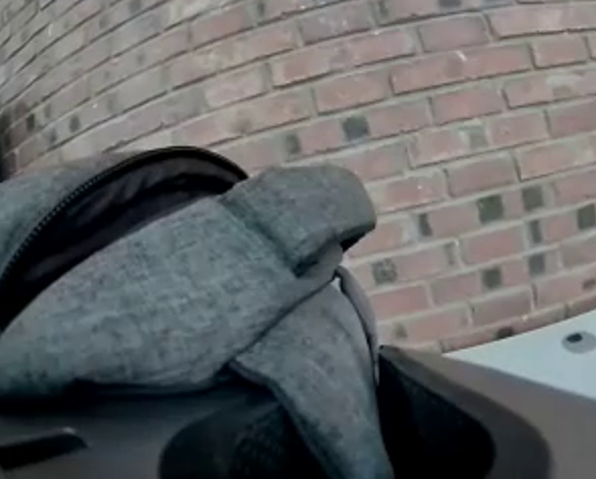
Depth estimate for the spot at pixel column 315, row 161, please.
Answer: 47.3 cm
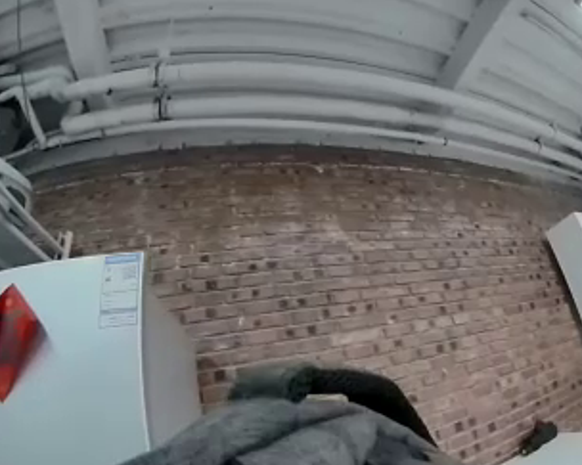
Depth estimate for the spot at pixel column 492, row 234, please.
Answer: 149.6 cm
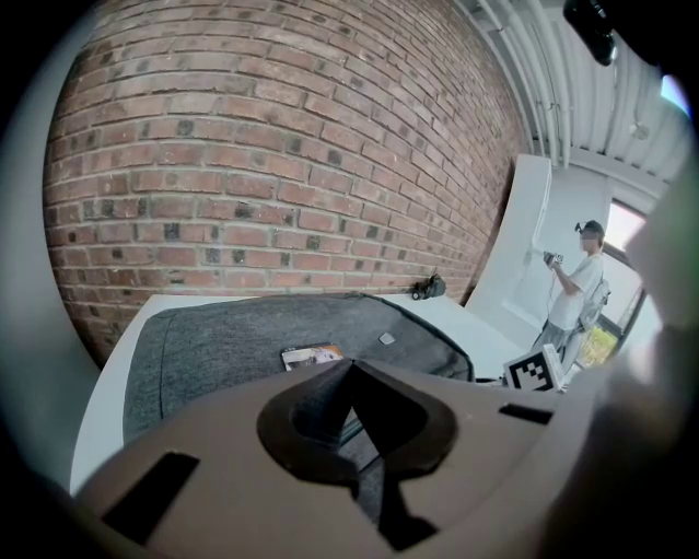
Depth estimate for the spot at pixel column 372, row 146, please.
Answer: 39.7 cm
